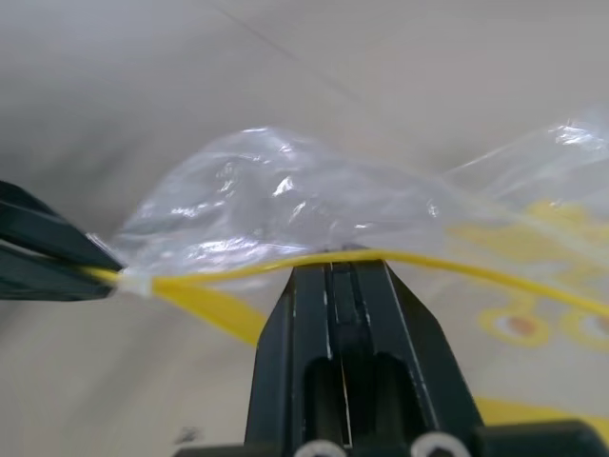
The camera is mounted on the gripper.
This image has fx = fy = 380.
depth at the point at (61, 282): 0.118 m
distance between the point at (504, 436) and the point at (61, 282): 0.124 m
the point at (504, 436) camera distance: 0.049 m
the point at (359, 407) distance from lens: 0.063 m
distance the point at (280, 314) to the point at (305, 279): 0.009 m
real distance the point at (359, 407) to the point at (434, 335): 0.017 m
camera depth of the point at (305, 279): 0.076 m
